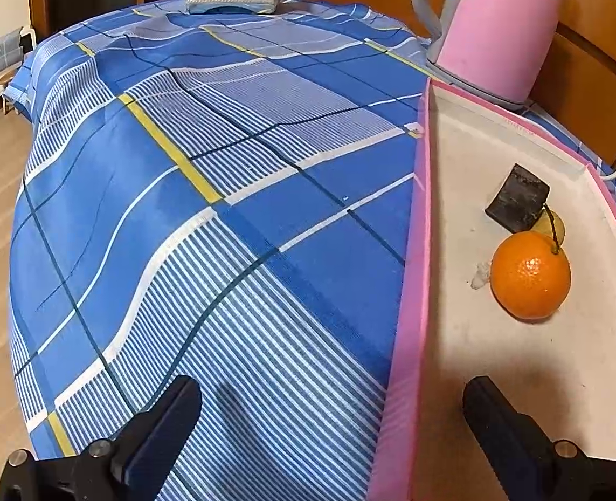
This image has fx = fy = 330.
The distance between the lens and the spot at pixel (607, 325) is 14.0 cm.
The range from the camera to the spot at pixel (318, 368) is 11.3 cm.
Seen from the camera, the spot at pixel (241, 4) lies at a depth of 46.5 cm.
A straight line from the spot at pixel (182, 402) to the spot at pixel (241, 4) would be 62.2 cm long.
